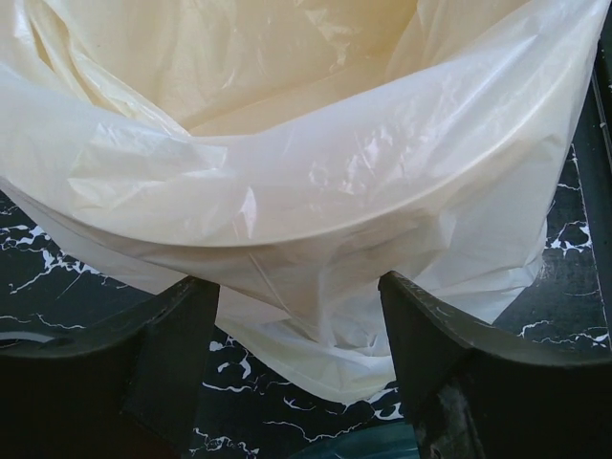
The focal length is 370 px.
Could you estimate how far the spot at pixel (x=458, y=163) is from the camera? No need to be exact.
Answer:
0.11 m
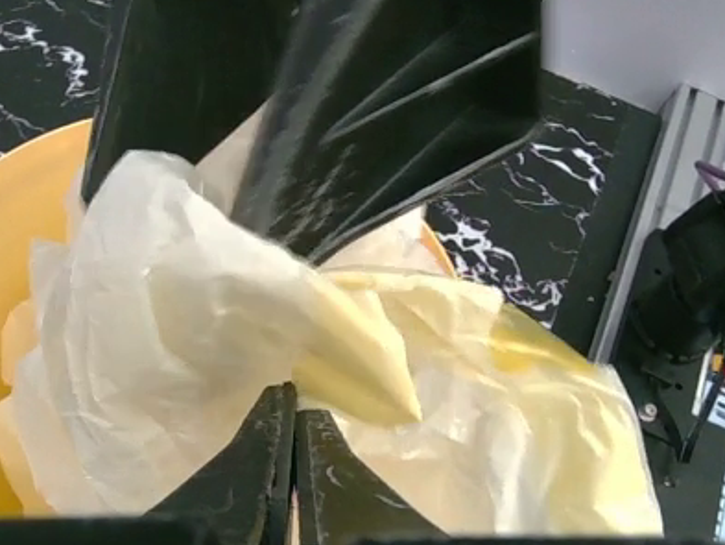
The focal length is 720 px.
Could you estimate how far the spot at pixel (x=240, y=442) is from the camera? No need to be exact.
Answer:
0.11 m
